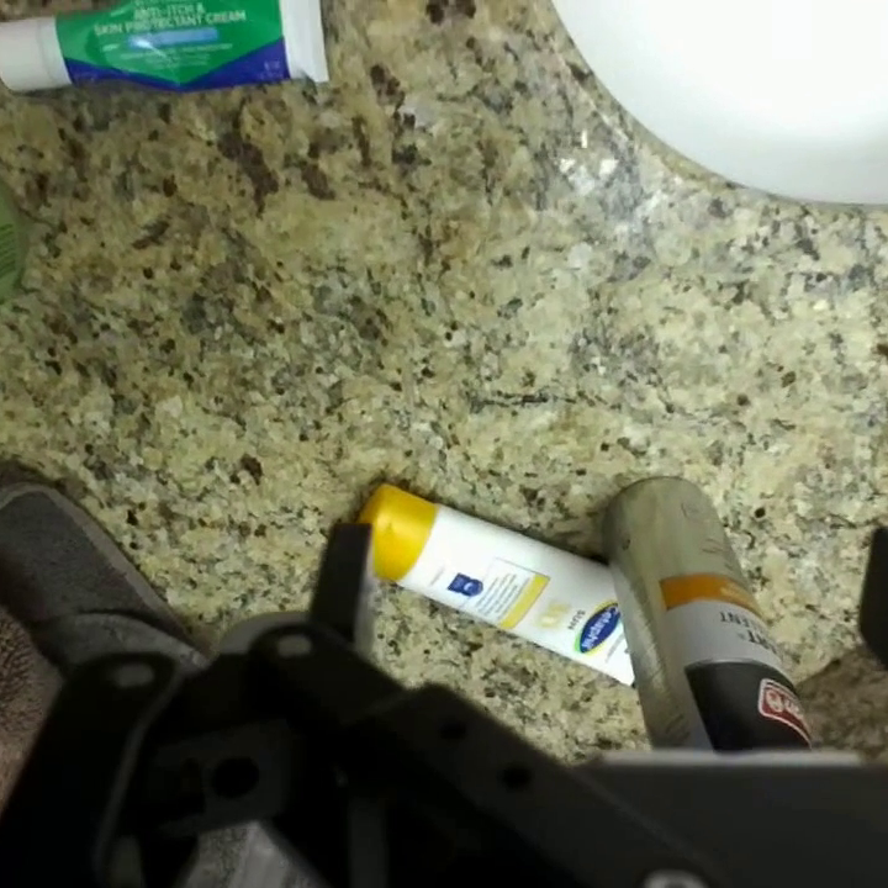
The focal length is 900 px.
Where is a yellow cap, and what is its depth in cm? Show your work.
Location: (398, 513)
Edge pixels: (359, 517), (422, 548)
Apparent size = √((422 − 359)² + (548 − 517)²) = 70 px
Physical size ≈ 3.1 cm
Distance from the camera = focal length × physical size ÷ apparent size = 900 × 3.1 ÷ 70 = 39.9 cm
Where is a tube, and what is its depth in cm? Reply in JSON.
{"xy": [163, 45], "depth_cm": 32.5}
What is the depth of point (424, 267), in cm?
37.2
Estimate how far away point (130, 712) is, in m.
0.10
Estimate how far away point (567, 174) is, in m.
0.35
